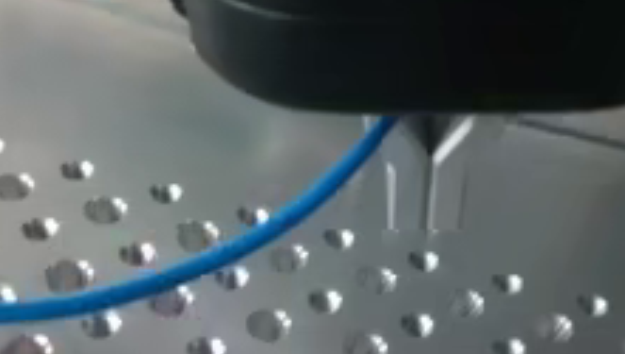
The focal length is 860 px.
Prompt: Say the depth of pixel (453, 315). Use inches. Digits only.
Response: 7.2

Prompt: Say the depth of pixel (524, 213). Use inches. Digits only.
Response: 8.4

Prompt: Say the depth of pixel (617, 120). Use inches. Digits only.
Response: 10.1

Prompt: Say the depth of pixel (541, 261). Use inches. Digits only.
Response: 7.9

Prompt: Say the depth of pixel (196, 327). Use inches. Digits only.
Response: 6.6

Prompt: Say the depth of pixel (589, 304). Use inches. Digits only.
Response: 7.6

